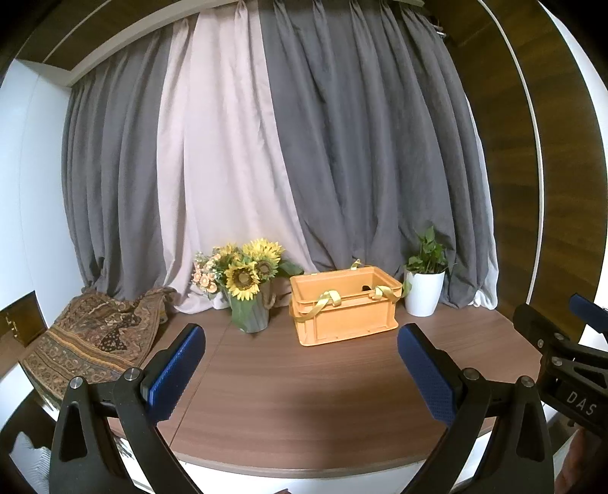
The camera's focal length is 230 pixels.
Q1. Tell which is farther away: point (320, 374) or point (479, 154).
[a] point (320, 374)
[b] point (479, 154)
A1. [b]

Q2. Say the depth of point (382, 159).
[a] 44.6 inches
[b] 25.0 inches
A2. [b]

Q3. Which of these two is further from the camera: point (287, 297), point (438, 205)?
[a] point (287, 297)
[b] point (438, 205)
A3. [a]

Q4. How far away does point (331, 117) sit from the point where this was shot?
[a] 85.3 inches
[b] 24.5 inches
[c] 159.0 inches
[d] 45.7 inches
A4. [b]

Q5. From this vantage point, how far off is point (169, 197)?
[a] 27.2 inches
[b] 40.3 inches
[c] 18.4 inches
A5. [a]

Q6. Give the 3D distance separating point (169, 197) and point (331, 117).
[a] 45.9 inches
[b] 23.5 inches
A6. [b]

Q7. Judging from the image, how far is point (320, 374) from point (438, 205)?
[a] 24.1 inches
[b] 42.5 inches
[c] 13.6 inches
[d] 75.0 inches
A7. [a]

